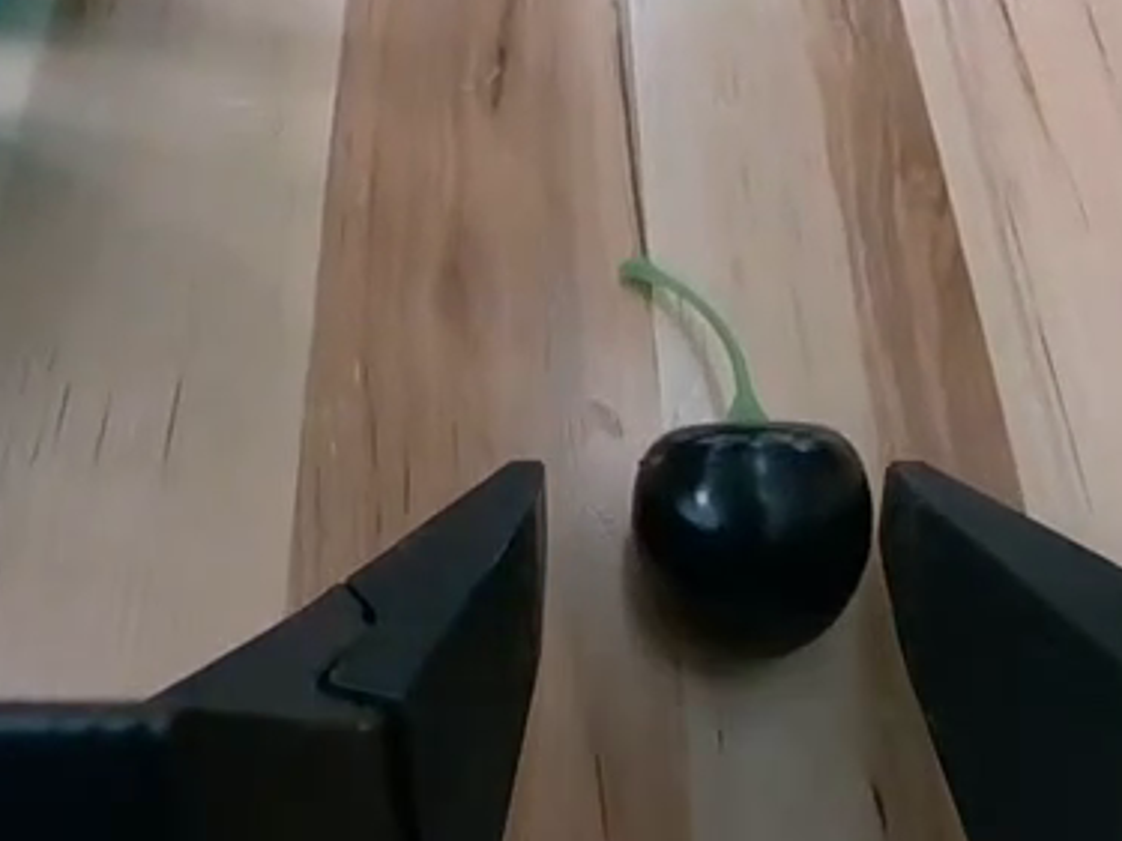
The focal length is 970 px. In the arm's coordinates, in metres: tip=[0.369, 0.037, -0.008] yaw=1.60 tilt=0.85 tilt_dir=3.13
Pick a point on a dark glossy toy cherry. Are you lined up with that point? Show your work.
Dark glossy toy cherry: pixel (749, 531)
Going straight down, the gripper lands at: (733, 514)
Offset right in the picture ≈ 0.000 m
Offset up in the picture ≈ -0.006 m
Picture right, in the arm's axes = (cos(yaw), sin(yaw)) = (cos(1.60), sin(1.60)) = (-0.029, 1.000)
Picture up, in the arm's axes = (-sin(yaw), cos(yaw)) = (-1.000, -0.029)
Move = offset right × picture right + offset up × picture up = 0.000 × (-0.029, 1.000) + (-0.006) × (-1.000, -0.029) = (0.006, 0.000) m
Target = tip + move = (0.369, 0.037) + (0.006, 0.000) = (0.375, 0.037) m
Distance to move = √(0.006² + 0.000²) = 0.006 m
Lined up (within 0.02 m)? 0.006 < 0.02, so yes
